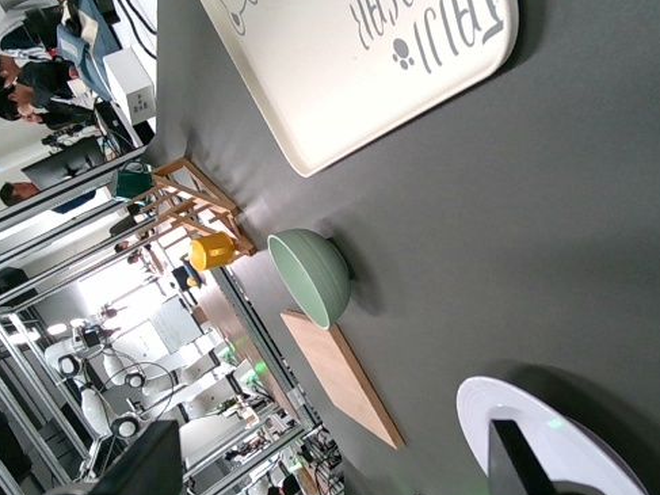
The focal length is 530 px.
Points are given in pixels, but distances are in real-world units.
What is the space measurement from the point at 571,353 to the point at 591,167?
144 mm

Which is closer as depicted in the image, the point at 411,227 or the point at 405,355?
the point at 411,227

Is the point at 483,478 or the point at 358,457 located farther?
the point at 358,457

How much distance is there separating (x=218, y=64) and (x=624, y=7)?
540 millimetres

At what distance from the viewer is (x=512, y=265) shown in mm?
341

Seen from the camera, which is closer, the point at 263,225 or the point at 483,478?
the point at 483,478

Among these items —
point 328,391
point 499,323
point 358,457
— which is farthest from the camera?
point 358,457

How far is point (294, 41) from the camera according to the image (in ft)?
1.440

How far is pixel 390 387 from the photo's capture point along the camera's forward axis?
29.37 inches

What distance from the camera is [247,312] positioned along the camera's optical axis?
2.123m

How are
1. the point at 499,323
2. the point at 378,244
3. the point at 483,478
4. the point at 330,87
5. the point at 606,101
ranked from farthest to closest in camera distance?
the point at 483,478, the point at 378,244, the point at 330,87, the point at 499,323, the point at 606,101

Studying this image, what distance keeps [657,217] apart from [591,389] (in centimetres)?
15.6

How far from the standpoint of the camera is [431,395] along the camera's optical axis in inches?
24.16

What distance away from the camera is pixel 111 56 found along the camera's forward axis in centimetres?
113.7

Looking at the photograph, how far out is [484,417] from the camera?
43.5 centimetres

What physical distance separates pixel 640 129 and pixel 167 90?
3.074ft

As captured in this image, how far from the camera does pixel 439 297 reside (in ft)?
1.510

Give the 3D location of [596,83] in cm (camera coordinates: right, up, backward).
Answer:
(11.5, 7.1, -21.9)

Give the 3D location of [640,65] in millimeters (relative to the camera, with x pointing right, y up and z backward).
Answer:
(122, 72, -199)

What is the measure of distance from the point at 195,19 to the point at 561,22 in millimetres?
528

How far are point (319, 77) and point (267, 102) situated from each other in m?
0.133

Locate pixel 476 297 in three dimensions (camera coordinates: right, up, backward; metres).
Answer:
(0.115, -0.039, -0.405)

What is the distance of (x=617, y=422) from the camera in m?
0.329
